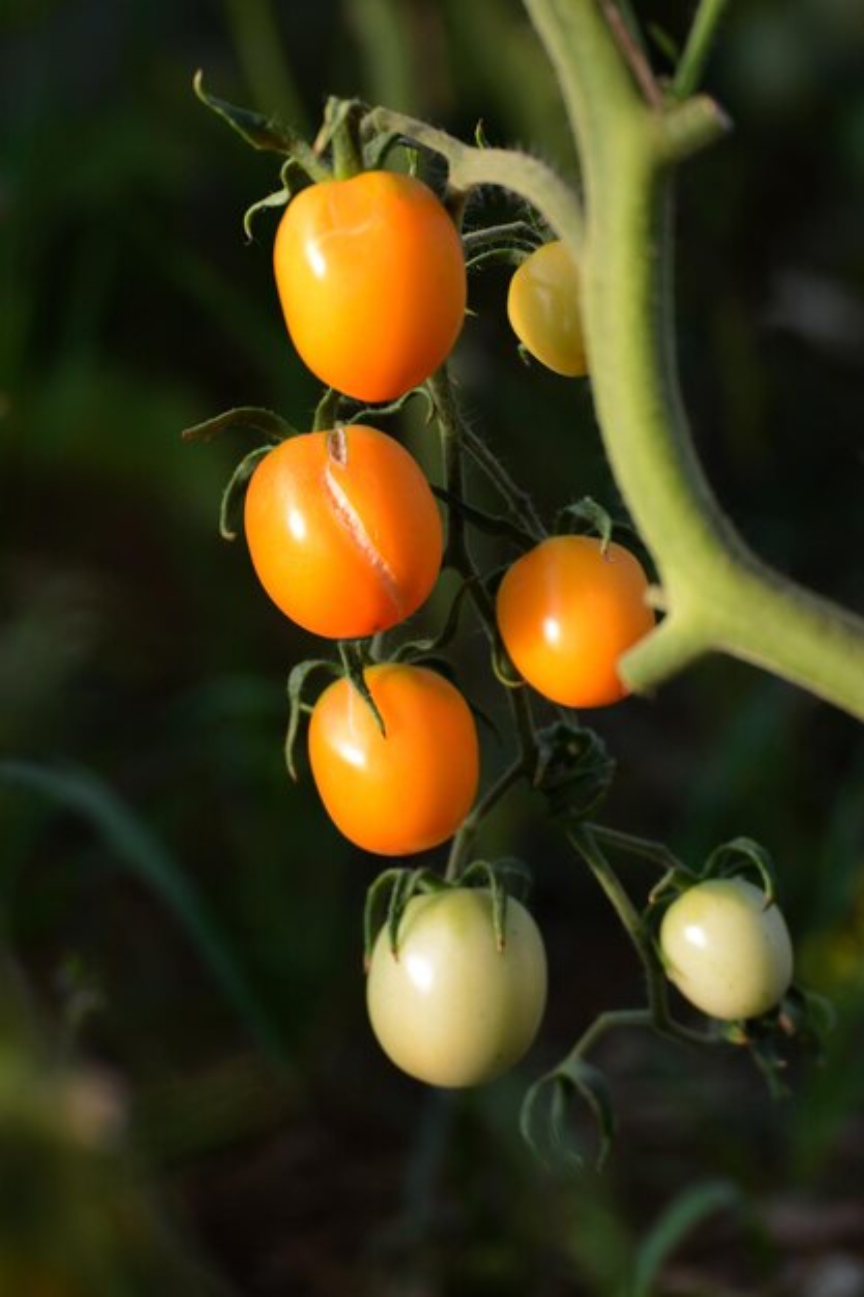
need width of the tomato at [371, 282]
About 33 mm
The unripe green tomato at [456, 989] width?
About 30 mm
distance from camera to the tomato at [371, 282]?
About 422 mm
